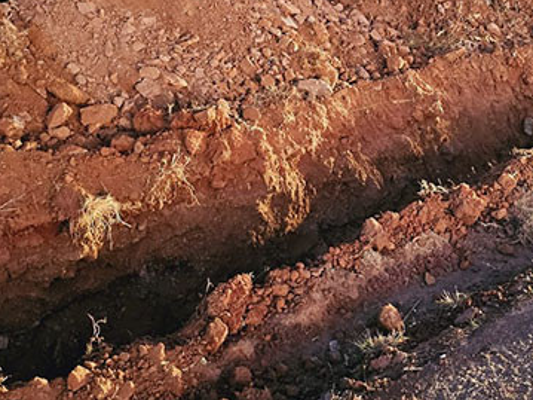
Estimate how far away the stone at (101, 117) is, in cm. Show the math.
Edge pixels: (79, 114), (118, 114)
Actual span ≈ 25.3 cm
Span in the image = 118 - 79 = 39 px
Focal length ≈ 770 px
Distance = focal length · actual span / span in the image = 770 · 25.3 / 39 = 499.5 cm
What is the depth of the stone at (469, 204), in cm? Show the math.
Edge pixels: (453, 194), (481, 217)
Actual span ≈ 21.9 cm
Span in the image = √((481 - 453)² + (217 - 194)²) = 36 px
Distance = focal length · actual span / span in the image = 770 · 21.9 / 36 = 468.4 cm
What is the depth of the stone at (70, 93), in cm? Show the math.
Edge pixels: (46, 84), (88, 101)
Actual span ≈ 30.2 cm
Span in the image = √((88 - 46)² + (101 - 84)²) = 45 px
Distance = focal length · actual span / span in the image = 770 · 30.2 / 45 = 516.8 cm
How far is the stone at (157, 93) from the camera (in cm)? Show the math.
Edge pixels: (137, 93), (174, 93)
Actual span ≈ 25.6 cm
Span in the image = 174 - 137 = 37 px
Distance = focal length · actual span / span in the image = 770 · 25.6 / 37 = 532.8 cm
